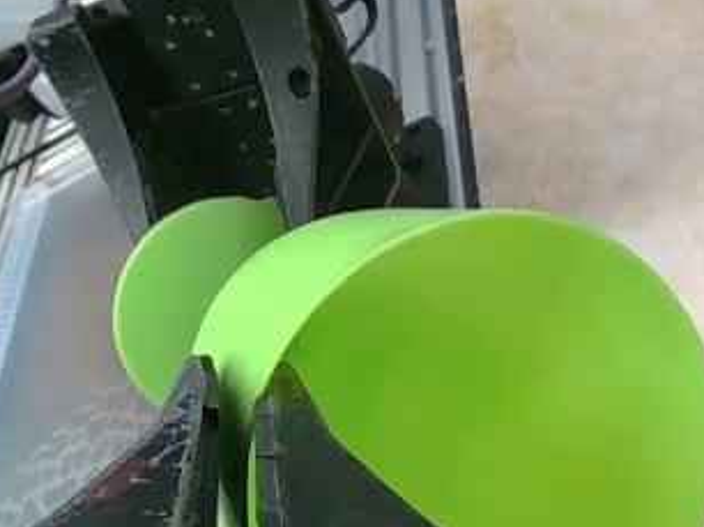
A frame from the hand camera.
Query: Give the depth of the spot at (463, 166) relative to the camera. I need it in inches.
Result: 24.0 in.
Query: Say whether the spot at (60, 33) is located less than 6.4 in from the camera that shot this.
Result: No.
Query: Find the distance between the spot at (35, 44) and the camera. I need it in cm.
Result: 27.5 cm.
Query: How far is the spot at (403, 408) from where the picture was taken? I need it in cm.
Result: 17.7 cm.
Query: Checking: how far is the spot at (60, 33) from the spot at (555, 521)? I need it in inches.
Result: 8.0 in.
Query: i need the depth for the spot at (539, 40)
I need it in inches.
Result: 25.3 in.
